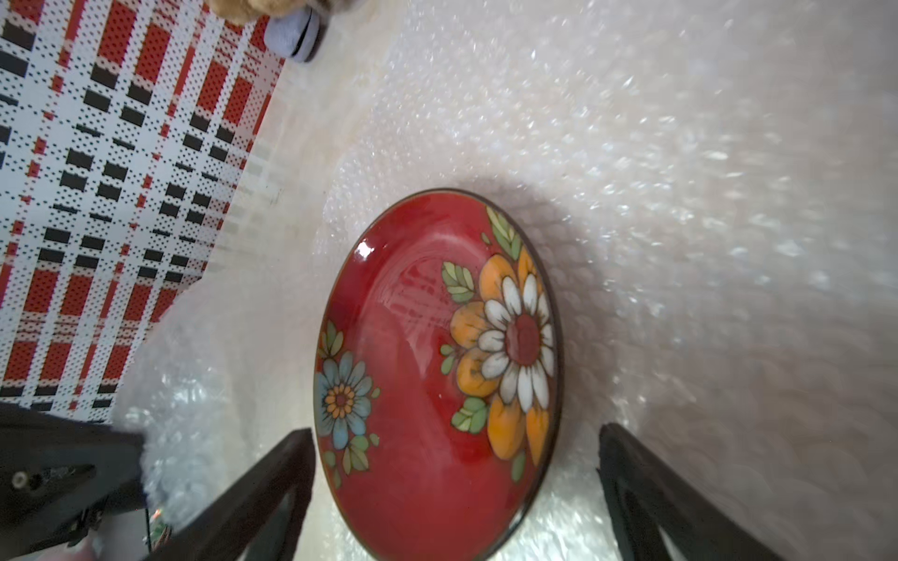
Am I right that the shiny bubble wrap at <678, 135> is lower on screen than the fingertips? no
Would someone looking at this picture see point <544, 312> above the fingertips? yes
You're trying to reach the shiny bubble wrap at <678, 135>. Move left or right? right
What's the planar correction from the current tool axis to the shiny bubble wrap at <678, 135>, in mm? right by 81 millimeters / up by 80 millimeters
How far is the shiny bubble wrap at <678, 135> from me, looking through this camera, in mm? 113 millimeters
